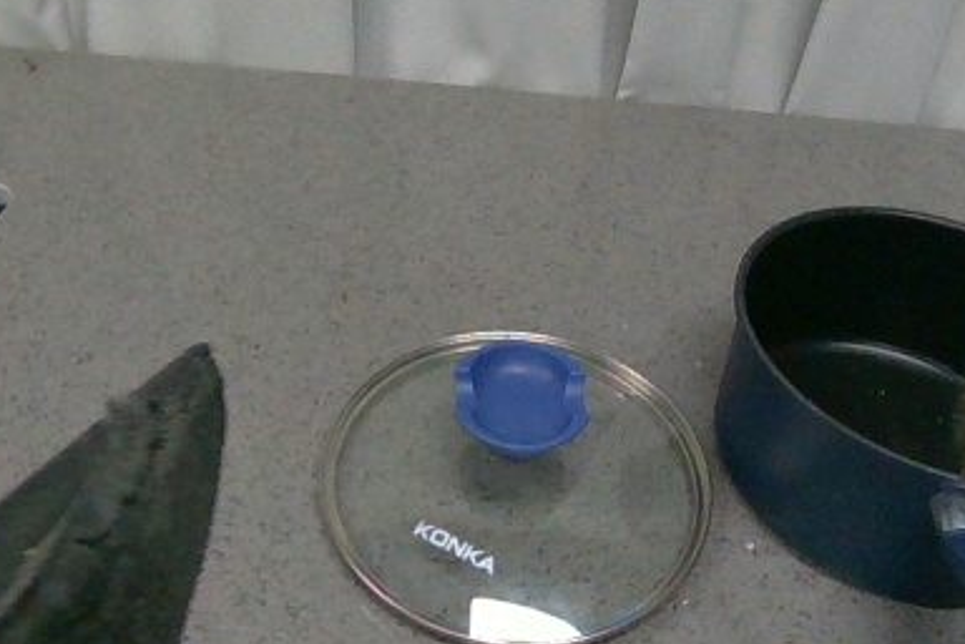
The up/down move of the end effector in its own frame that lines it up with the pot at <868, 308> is 23.5 centimetres down.
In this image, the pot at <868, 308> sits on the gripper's right.
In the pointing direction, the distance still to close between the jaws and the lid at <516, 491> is 23.6 centimetres.
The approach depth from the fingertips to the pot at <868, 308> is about 33.4 centimetres.
